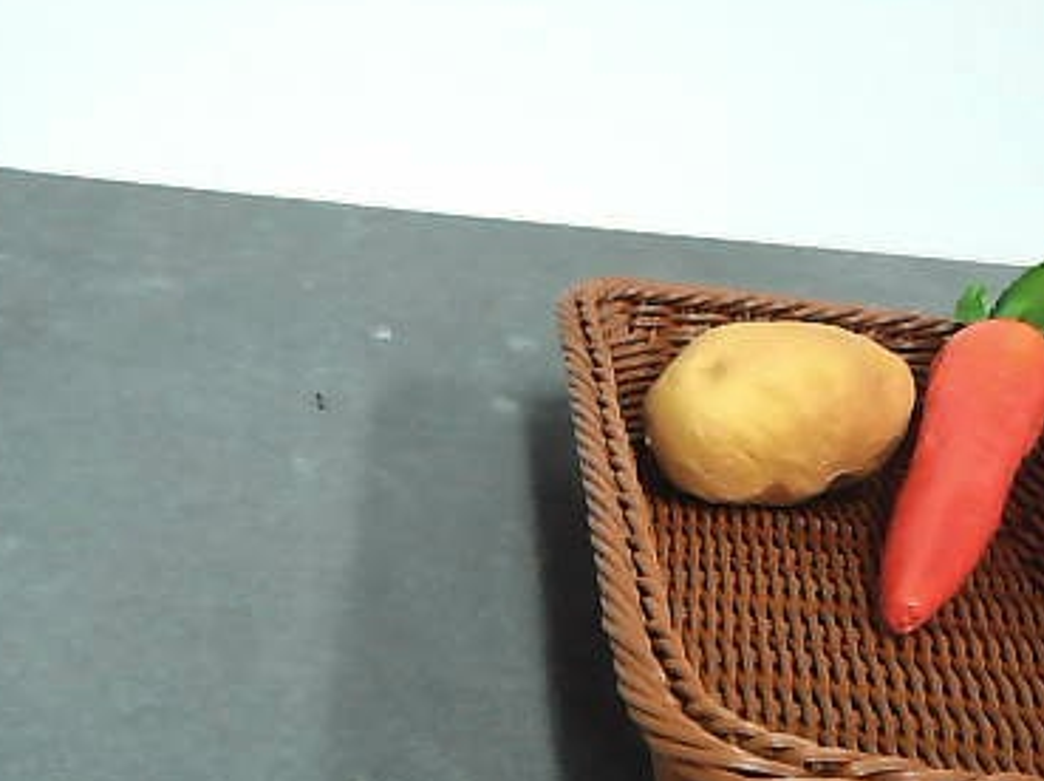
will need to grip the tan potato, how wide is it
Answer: 0.058 meters.
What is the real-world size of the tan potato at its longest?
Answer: 0.086 meters.
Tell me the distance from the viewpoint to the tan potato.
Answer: 0.406 meters.
